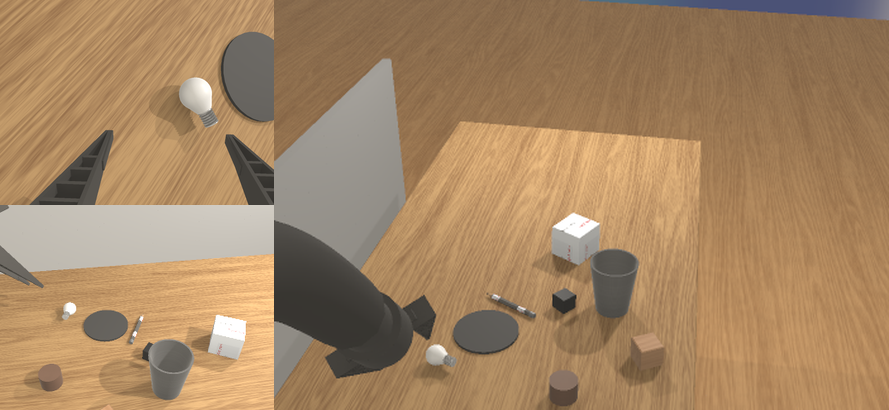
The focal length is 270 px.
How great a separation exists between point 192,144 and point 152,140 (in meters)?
0.040

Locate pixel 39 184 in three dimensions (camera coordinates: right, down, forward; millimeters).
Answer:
(-70, 59, 196)

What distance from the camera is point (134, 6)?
24.4cm

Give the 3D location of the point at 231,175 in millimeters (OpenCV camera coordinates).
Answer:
(91, 70, 251)

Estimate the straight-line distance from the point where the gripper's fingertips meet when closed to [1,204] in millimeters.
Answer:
126

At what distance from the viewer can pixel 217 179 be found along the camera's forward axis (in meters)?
0.245

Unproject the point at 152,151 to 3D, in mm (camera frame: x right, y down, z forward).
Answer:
(14, 43, 228)

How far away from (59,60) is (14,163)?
0.274ft

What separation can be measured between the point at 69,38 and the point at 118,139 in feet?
0.299

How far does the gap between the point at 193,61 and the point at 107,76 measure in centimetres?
8.7

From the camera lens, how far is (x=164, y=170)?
229mm

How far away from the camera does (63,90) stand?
212mm

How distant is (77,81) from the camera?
0.217 meters

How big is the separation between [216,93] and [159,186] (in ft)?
0.345

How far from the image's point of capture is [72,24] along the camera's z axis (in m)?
0.222

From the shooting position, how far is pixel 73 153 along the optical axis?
0.679ft

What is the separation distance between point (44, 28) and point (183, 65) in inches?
4.90

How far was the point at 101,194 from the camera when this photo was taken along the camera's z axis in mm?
209

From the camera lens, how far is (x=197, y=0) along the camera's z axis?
26.9 cm
